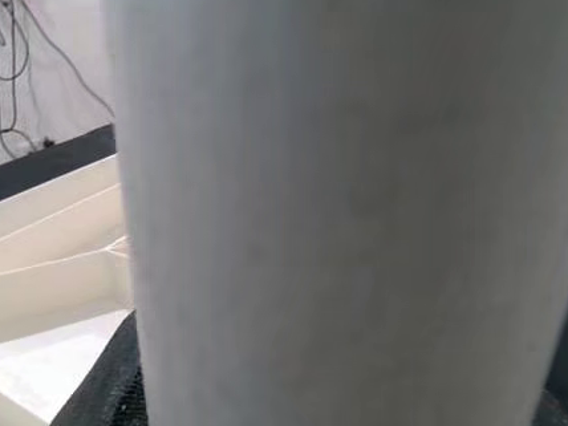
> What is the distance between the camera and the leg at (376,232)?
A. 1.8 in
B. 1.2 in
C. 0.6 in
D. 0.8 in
A
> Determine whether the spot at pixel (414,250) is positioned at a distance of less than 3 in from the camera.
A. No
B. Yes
B
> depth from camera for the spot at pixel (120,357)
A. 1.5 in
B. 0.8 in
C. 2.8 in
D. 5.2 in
C
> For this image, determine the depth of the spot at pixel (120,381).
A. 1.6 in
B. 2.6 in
B
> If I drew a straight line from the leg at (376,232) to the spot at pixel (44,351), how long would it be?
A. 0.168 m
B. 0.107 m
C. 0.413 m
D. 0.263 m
D
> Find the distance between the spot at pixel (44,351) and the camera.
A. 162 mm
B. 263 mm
B
